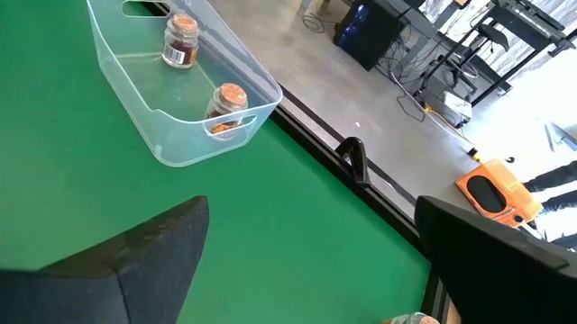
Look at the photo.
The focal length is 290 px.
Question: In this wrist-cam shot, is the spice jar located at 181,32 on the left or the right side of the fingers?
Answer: left

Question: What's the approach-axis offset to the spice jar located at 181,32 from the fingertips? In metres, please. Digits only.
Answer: 0.298

